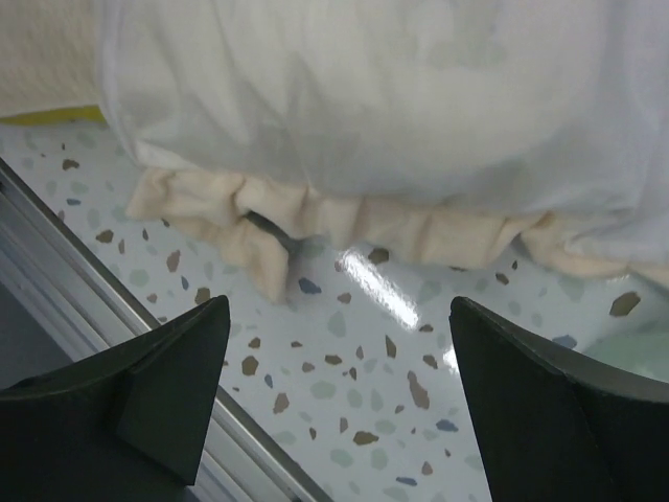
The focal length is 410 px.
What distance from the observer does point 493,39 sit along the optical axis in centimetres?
17.8

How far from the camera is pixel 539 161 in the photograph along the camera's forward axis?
7.87 inches

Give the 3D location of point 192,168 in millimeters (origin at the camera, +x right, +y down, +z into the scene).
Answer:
(-100, -59, 273)

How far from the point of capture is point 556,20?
6.86 inches

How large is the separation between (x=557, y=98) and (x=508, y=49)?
3.1 cm

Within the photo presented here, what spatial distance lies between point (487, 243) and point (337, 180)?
3.94 inches

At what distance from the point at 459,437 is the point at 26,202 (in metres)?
0.441

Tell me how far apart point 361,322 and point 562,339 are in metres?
0.142

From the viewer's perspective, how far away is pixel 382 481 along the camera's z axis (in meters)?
0.329

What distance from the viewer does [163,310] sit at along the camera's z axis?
0.363m

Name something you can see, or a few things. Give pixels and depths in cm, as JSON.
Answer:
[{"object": "ruffle", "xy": [315, 224], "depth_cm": 29.0}, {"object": "rail", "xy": [73, 303], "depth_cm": 38.6}, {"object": "pillowcase", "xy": [397, 94], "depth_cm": 19.4}]

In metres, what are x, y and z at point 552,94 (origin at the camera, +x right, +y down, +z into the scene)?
(0.094, -0.073, 0.183)

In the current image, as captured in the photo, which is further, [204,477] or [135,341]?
[204,477]

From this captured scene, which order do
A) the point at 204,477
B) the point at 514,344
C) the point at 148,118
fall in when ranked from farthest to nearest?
the point at 204,477 → the point at 148,118 → the point at 514,344

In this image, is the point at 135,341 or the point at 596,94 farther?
the point at 596,94

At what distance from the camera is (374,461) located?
32.8 centimetres

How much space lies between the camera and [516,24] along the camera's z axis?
17.5 cm

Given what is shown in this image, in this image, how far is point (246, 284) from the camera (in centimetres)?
34.0
